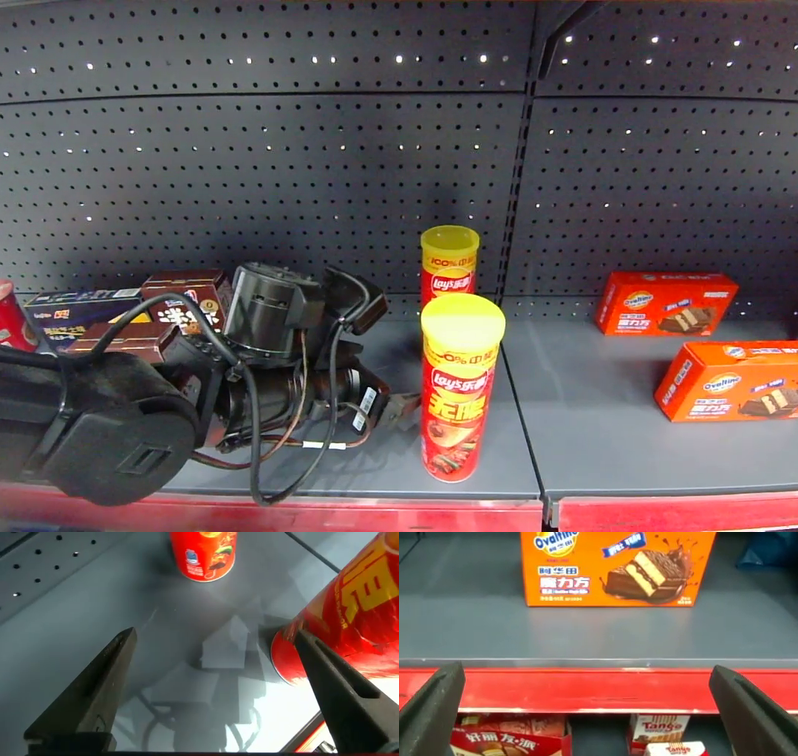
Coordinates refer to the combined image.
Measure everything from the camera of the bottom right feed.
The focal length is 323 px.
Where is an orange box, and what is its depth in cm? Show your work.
Location: (619, 555)
Opposite edges: (522, 556), (709, 556)
Size in pixels = 709 - 522 = 187 px
True size ≈ 17.6 cm
Depth = focal length * true size / size in pixels = 323 * 17.6 / 187 = 30.4 cm
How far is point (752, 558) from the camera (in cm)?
39.3
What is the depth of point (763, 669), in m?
0.278
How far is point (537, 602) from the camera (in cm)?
34.1
